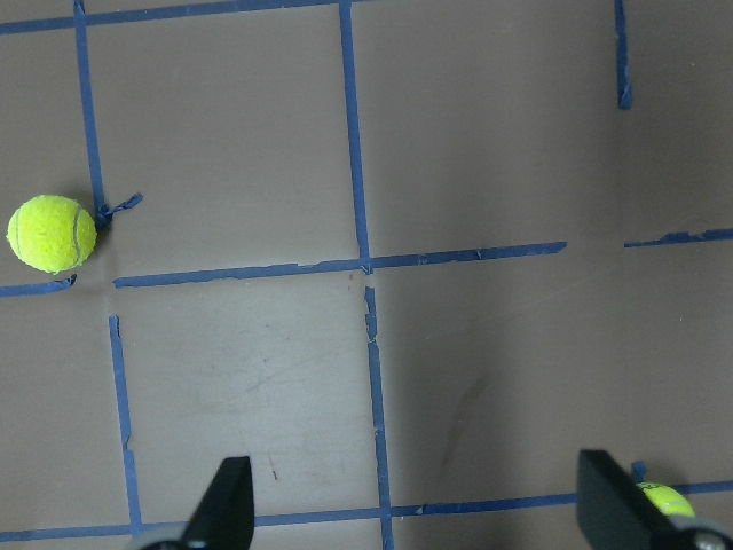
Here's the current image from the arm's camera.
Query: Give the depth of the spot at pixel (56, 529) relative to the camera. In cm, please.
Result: 51.3 cm.
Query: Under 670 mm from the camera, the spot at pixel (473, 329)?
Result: Yep.
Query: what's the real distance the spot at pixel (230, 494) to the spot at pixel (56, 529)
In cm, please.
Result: 51.5 cm.
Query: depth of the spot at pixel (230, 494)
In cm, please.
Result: 12.5 cm.
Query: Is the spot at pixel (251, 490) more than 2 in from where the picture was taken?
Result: Yep.
